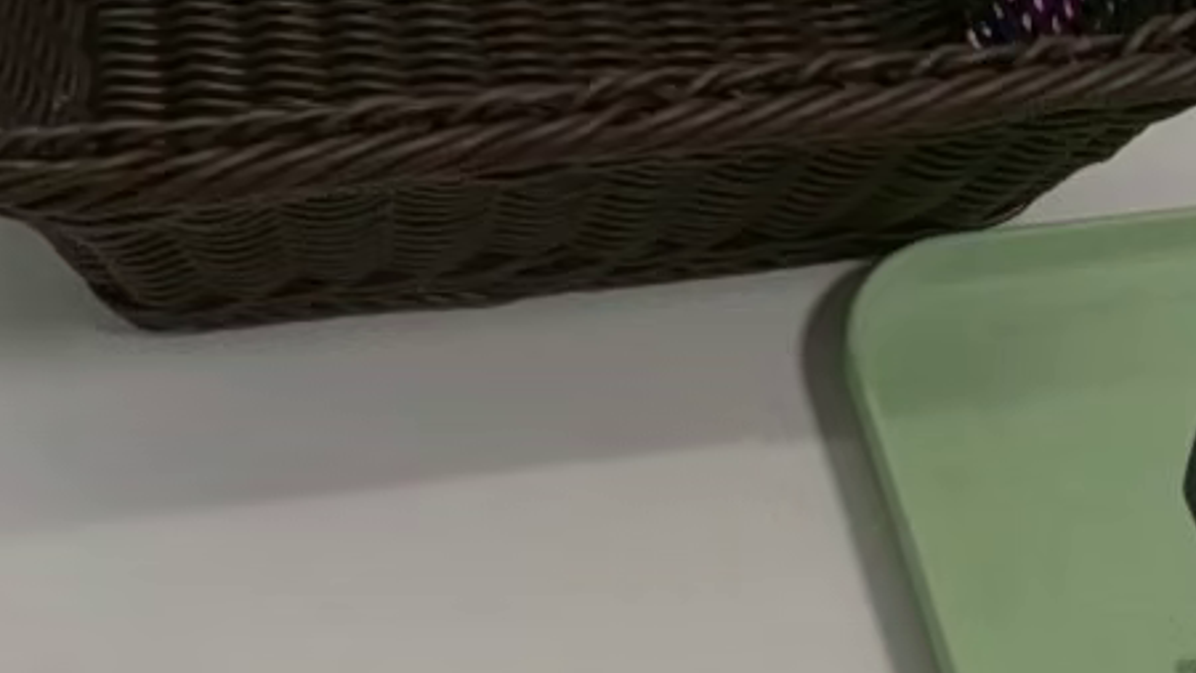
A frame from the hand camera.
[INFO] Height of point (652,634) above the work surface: 0 cm.
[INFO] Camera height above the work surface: 33 cm.
